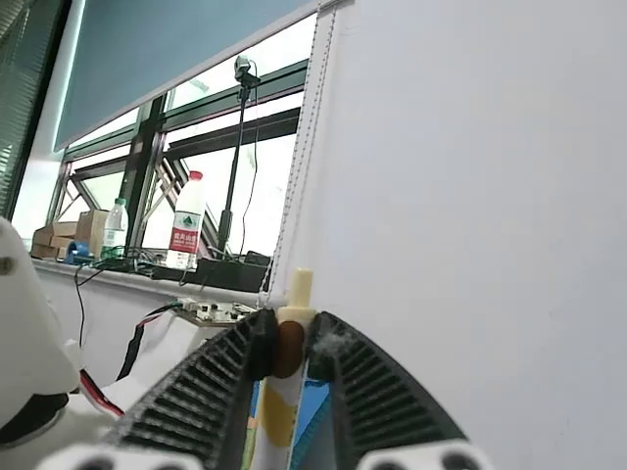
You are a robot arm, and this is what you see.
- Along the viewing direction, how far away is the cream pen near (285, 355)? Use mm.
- 126mm
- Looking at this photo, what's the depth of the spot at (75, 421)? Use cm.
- 15.8cm
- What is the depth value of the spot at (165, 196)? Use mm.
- 1412mm
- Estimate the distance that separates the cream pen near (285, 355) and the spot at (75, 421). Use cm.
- 9.1cm
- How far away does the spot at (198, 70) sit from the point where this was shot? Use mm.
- 1046mm
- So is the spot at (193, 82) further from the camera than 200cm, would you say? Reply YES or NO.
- NO
